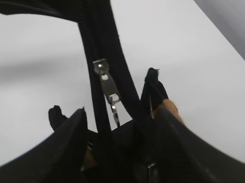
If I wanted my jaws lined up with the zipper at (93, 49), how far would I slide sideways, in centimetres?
1.8 cm left
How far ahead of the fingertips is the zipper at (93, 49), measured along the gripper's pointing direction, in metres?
approx. 0.022 m
